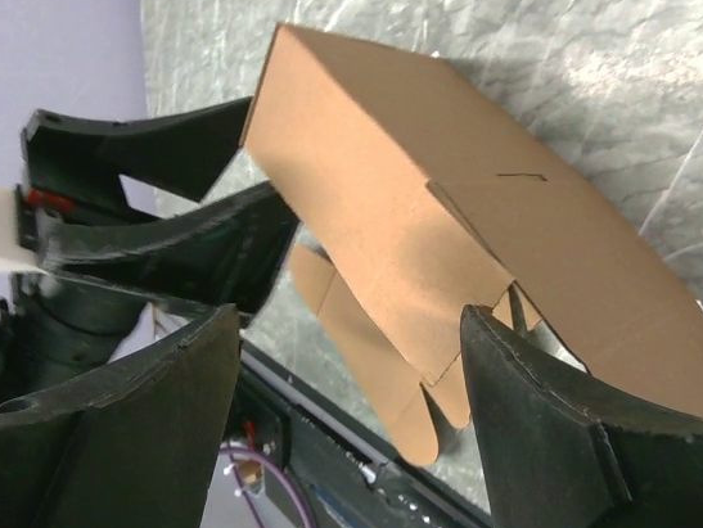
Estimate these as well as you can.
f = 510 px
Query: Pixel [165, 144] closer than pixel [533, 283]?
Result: No.
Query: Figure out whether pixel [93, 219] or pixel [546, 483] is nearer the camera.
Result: pixel [546, 483]
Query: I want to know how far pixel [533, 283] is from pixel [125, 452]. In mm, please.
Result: 110
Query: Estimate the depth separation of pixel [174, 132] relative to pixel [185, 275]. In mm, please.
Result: 57
